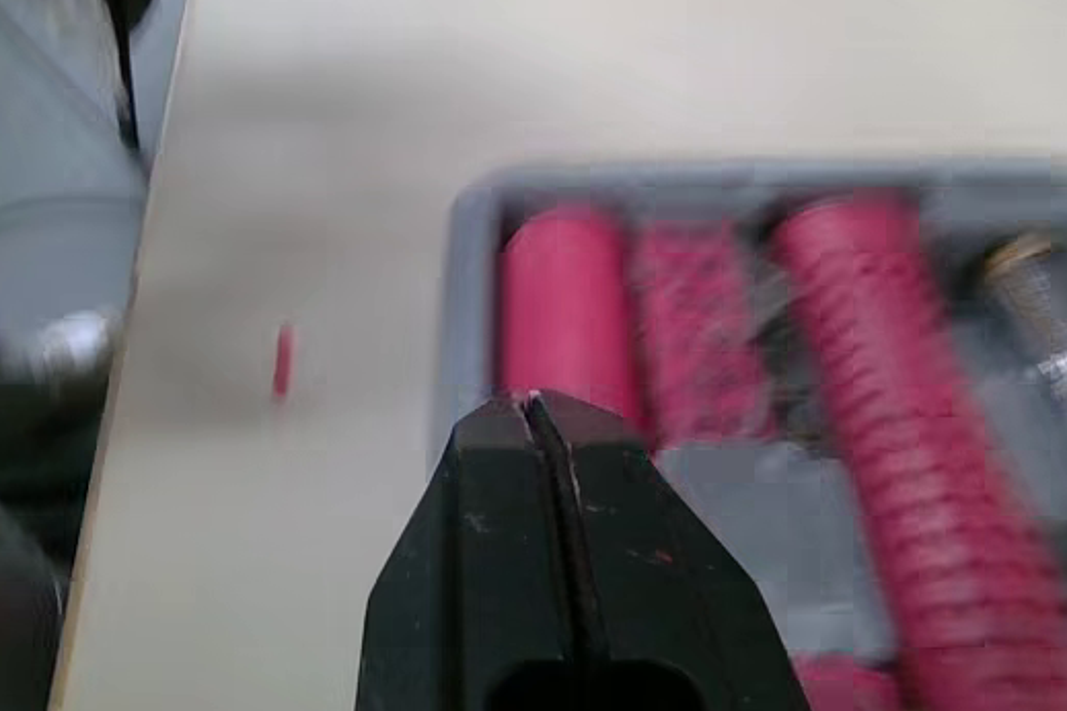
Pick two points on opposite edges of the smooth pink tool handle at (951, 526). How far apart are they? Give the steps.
True span: about 2.0 cm
Edges: (875, 550), (1020, 506)
Span in pixels = sqrt((1020 - 875)^2 + (550 - 506)^2) = 152 px
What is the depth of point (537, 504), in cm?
6.8
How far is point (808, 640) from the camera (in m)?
0.100
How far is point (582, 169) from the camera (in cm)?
14.7
